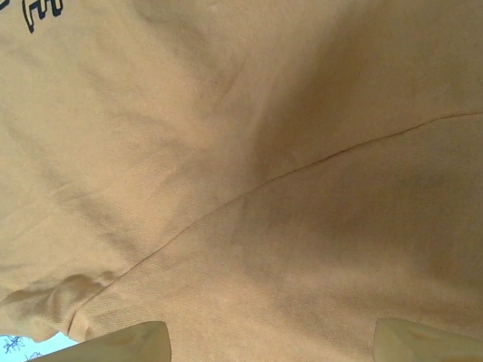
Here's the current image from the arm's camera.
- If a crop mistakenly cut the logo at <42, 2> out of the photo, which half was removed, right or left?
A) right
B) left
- B) left
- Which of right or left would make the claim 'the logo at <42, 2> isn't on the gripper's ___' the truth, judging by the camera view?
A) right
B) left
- A) right
